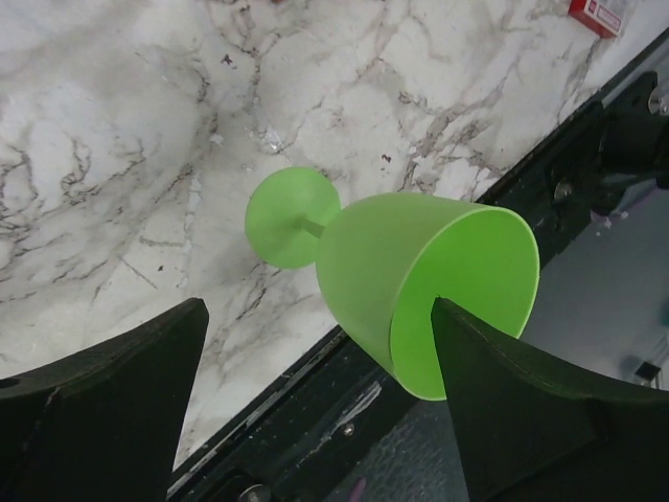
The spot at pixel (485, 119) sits 366 mm from the camera.
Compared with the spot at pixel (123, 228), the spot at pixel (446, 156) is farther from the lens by 112 mm.
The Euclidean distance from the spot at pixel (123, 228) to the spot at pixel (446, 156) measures 259 mm.
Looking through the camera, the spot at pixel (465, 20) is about 325 mm away.
